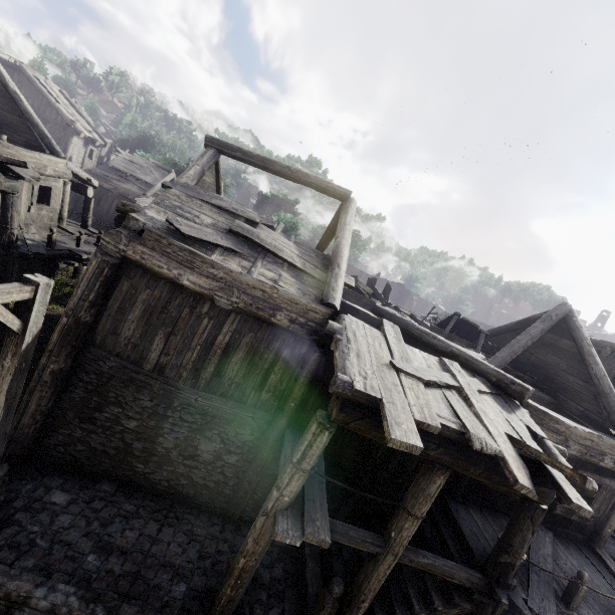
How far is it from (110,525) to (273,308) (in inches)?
226

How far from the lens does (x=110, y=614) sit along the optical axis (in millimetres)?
5350

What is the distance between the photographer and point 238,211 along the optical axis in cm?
837

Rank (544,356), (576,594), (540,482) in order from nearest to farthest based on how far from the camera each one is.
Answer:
1. (540,482)
2. (576,594)
3. (544,356)

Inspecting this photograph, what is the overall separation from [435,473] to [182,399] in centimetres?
542

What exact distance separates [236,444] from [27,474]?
179 inches

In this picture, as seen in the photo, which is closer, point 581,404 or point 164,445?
point 164,445

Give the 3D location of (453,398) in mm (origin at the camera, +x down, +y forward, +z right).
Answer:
(1706, 6012, 2743)

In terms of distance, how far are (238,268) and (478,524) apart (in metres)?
8.35

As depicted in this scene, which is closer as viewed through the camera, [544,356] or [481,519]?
[481,519]

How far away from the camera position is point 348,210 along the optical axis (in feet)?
33.2

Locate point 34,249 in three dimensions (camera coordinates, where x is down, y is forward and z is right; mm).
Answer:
(-2068, 11566, -9771)

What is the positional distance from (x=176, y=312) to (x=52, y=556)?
194 inches

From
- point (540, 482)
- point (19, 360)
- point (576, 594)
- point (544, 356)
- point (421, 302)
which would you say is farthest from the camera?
point (421, 302)

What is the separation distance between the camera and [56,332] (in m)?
6.67

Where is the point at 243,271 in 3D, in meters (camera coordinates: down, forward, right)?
(-0.79, 7.12, -1.41)

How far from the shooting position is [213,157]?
401 inches

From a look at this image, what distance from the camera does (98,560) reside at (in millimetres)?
6119

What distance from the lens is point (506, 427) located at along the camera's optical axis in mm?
6041

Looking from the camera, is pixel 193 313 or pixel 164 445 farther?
pixel 164 445

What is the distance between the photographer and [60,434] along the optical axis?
7354mm

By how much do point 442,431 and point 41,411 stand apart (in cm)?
814

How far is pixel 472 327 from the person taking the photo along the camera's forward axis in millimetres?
12560
